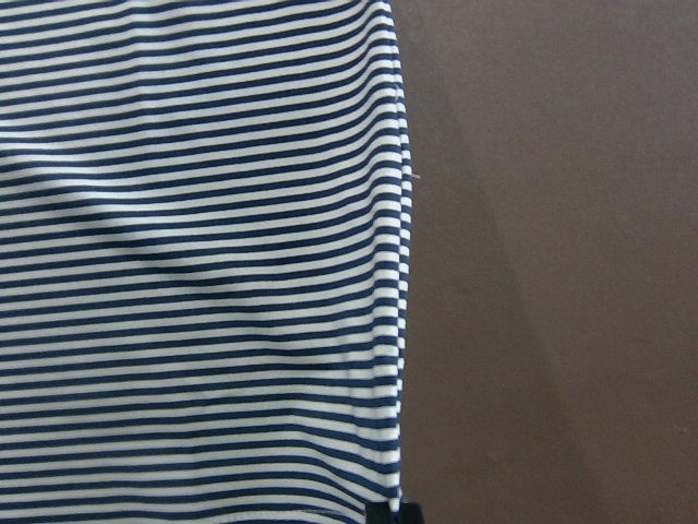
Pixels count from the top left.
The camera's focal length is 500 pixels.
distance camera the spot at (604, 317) Around 209 millimeters.
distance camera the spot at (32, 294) Around 218 millimeters.
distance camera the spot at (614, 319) Around 209 millimeters.
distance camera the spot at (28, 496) Around 207 millimeters.
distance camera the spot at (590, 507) Around 206 millimeters.
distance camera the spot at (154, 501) Around 201 millimeters.
